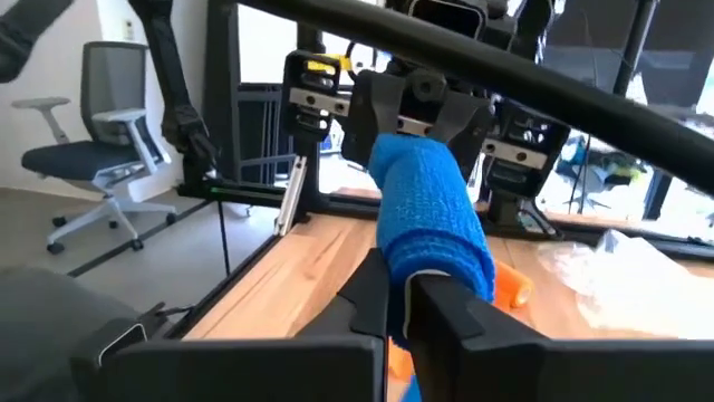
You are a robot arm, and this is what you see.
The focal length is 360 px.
The bandage at <430, 218> — depth in meters? Return JSON. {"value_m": 0.10}
Between the point at <248, 303> and the point at <74, 65>, which is further from where the shot was taken? Return JSON. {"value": "point at <74, 65>"}
What depth would a depth sensor at the camera report for the point at <300, 245> in meters? Return JSON. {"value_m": 0.56}
So how far away from us is the point at <609, 201> in this picture in meters? Return JSON. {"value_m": 2.74}
Would you say the point at <245, 70> lies more than 1.6m from where the camera is? Return JSON. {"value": true}
Checking: how far is the point at <71, 141> from my camera right now in meters? Return JSON. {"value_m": 2.27}
The point at <27, 226> — depth in meters? Return JSON. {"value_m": 2.22}
Measure the straight-line distance from the bandage at <430, 218> to the point at <300, 245>. Measure in meters. Return JSON. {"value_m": 0.49}
